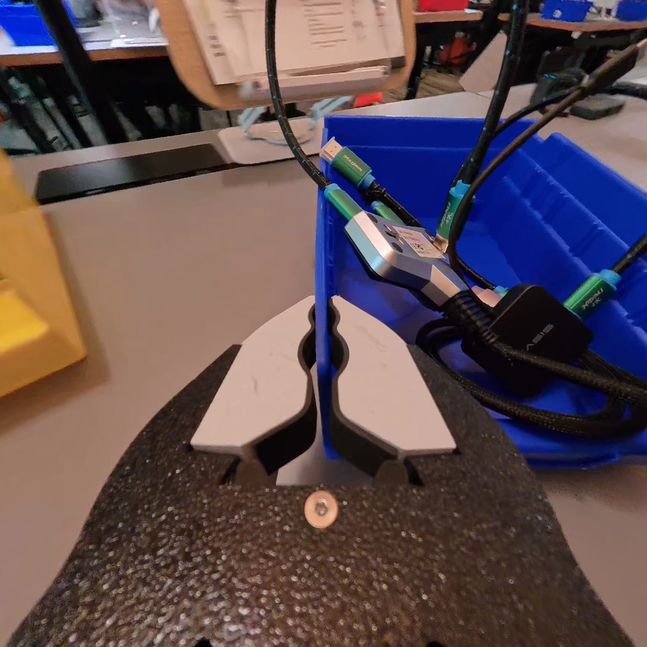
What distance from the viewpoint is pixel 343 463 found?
6.65 inches

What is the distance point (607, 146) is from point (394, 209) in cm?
62.4

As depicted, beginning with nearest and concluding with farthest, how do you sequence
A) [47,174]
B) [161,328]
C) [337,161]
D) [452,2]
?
[337,161] < [161,328] < [47,174] < [452,2]

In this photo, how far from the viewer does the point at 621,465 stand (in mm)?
172

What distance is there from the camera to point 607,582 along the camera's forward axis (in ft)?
0.45

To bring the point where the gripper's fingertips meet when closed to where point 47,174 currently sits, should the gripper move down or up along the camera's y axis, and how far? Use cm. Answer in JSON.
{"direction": "up", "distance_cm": 20.6}

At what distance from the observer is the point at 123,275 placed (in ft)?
0.89

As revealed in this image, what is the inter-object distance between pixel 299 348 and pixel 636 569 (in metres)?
0.21

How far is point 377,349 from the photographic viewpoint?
0.09 m

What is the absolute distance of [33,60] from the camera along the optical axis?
3.210ft

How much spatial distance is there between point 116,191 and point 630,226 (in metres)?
0.55

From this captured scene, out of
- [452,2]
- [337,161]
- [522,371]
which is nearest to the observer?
[522,371]

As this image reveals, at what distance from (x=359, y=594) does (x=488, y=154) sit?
0.36 meters

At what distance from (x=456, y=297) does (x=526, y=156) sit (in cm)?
22.6

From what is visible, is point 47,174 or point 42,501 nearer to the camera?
point 42,501

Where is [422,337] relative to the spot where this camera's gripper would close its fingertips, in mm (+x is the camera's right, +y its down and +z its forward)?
(70, 21, 47)

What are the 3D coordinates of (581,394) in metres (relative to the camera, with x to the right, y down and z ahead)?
(0.173, 0.048, 0.182)

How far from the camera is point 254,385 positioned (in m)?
0.08

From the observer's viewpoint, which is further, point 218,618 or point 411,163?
point 411,163

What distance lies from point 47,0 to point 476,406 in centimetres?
85.9

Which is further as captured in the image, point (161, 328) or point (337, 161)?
point (161, 328)

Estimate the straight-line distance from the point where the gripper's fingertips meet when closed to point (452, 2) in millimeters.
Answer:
2477

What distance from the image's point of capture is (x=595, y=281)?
0.17 m

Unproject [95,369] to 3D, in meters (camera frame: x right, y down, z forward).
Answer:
(-0.173, 0.035, 0.207)

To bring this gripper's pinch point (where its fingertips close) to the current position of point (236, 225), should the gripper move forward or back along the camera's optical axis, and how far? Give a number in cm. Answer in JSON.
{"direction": "forward", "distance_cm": 18.5}

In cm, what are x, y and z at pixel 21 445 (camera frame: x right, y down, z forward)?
(-19.1, 7.8, 17.2)

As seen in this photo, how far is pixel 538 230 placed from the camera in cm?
24.6
